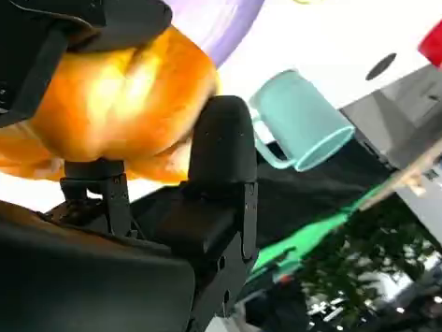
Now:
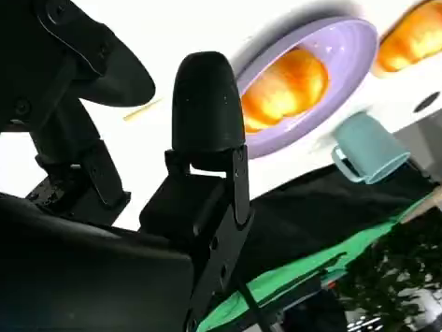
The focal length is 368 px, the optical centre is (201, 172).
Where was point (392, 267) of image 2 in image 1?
[352, 252]
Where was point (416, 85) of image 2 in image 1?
[365, 38]
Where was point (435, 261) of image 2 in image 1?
[394, 244]
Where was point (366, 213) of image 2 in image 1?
[316, 203]
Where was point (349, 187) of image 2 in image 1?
[296, 174]
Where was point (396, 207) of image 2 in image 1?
[349, 196]
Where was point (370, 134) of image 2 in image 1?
[300, 100]
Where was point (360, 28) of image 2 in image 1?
out of view
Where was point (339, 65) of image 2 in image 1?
out of view
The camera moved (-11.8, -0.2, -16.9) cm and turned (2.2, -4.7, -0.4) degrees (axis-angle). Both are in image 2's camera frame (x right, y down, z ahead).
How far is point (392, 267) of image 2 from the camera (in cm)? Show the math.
Match in image 1: (352, 252)
Lens distortion: small
With the camera's turn undone = (352, 252) rotated by (-2.2, 4.7, 0.4) degrees = (390, 272)
Disparity in y = 272 − 267 = 5 px, too small to triangulate
Depth by eye ≈ 401.9 cm
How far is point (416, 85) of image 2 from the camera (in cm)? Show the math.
Match in image 1: (365, 38)
Lens distortion: small
With the camera's turn undone = (365, 38) rotated by (-2.2, 4.7, 0.4) degrees = (401, 50)
Disparity in y = 50 − 85 = -35 px
Pixels from centre = 50 − 172 = -122 px
Depth = (focal length × move down − pixels from centre × move ahead) ÷ disparity = (368 × (-0.2) − (-122) × (-16.9)) ÷ (-35) = (-73.6 − 2061.8) ÷ (-35) = -2135.4 ÷ (-35) = 61.0 cm
